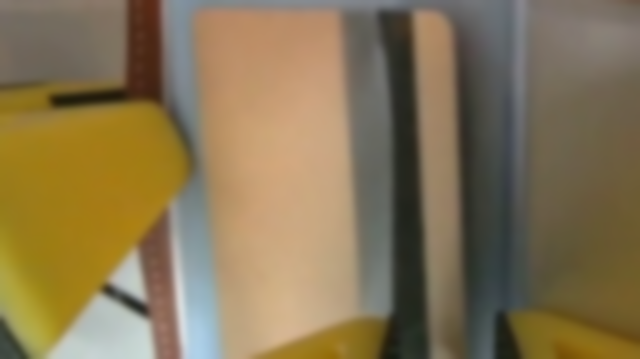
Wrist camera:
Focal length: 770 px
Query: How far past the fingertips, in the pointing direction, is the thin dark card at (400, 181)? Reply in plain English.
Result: The along-axis distance from the fingertips to the thin dark card at (400, 181) works out to 1.6 cm.
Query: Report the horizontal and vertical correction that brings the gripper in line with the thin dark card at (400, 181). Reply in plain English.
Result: The horizontal and vertical correction to target the thin dark card at (400, 181) is 0.6 cm to the left and 1.5 cm up.
